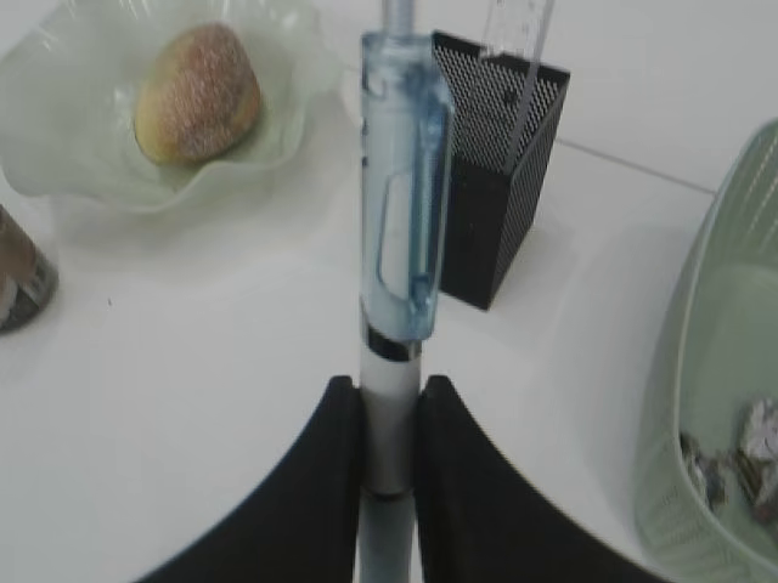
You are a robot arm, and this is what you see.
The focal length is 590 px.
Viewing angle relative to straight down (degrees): 32°
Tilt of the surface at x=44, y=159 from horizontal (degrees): 51°
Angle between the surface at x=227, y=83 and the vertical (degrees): 20°
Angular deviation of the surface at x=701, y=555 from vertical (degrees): 7°
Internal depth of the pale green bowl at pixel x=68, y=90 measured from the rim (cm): 5.1 centimeters
